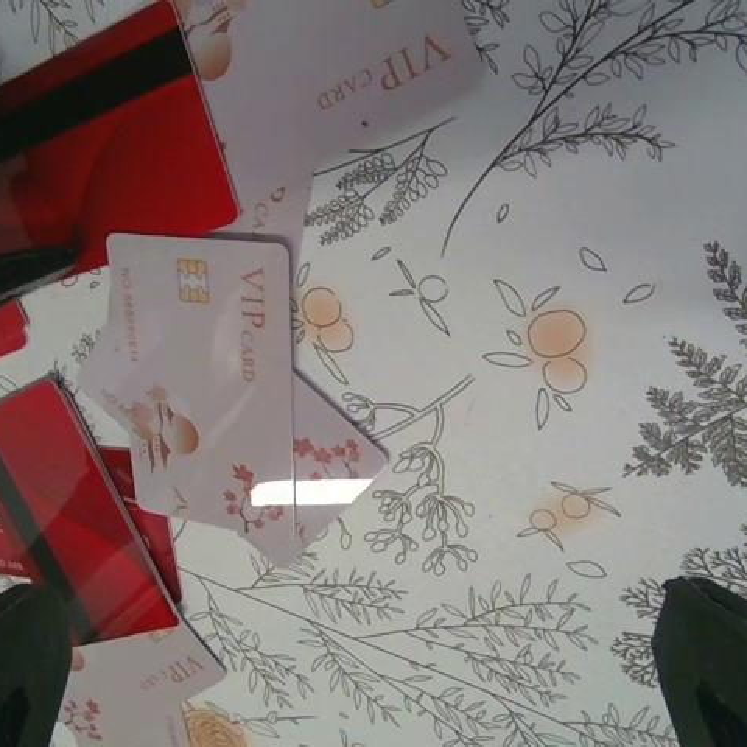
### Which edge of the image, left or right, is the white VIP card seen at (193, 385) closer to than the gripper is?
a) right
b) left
b)

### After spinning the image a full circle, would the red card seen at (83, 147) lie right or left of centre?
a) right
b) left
b)

